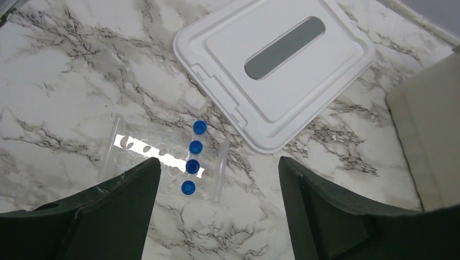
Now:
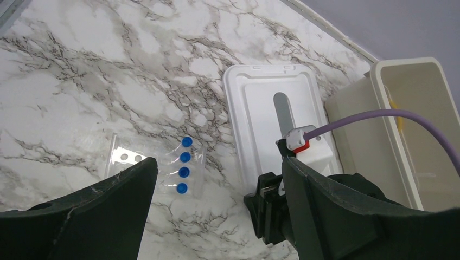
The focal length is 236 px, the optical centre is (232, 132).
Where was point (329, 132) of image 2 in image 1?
[393, 134]
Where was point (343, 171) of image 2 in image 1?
[414, 185]
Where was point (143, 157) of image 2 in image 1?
[152, 148]
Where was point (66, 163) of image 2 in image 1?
[67, 149]
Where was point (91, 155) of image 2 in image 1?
[95, 142]
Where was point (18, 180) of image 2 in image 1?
[14, 164]
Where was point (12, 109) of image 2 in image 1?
[18, 86]
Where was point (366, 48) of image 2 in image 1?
[450, 29]
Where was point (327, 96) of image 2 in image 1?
[392, 87]
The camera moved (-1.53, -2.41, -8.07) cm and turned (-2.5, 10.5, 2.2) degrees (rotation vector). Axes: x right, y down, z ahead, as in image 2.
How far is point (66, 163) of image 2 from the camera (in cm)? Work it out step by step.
Same point in image 1: (67, 149)
Lens distortion: small
Without the rotation = (67, 149) rotated by (2.5, -10.5, -2.2) degrees = (-6, 149)
Parallax in x = -6 - 66 = -72 px
Pixels from centre = -6 - 232 = -238 px
Depth = (focal length × move right - pixels from centre × move ahead) / parallax = (236 × (-1.53) - (-238) × (-8.07)) / (-72) = (-361.08 - 1920.66) / (-72) = -2281.74 / (-72) = 31.7 cm
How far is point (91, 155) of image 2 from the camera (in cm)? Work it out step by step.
Same point in image 1: (95, 142)
Lens distortion: small
Without the rotation = (95, 142) rotated by (2.5, -10.5, -2.2) degrees = (30, 139)
Parallax in x = 30 - 91 = -61 px
Pixels from centre = 30 - 232 = -202 px
Depth = (focal length × move right - pixels from centre × move ahead) / parallax = (236 × (-1.53) - (-202) × (-8.07)) / (-61) = (-361.08 - 1630.14) / (-61) = -1991.22 / (-61) = 32.6 cm
